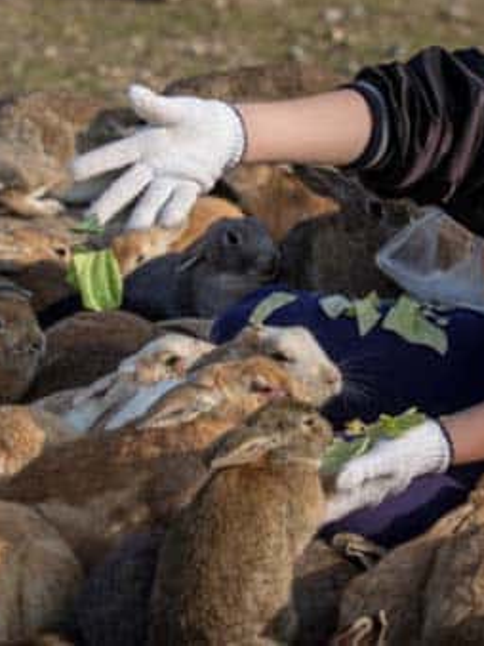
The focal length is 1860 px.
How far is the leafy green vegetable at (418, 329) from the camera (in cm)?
430.1
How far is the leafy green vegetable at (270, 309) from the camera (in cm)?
446.5
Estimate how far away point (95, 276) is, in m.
4.86
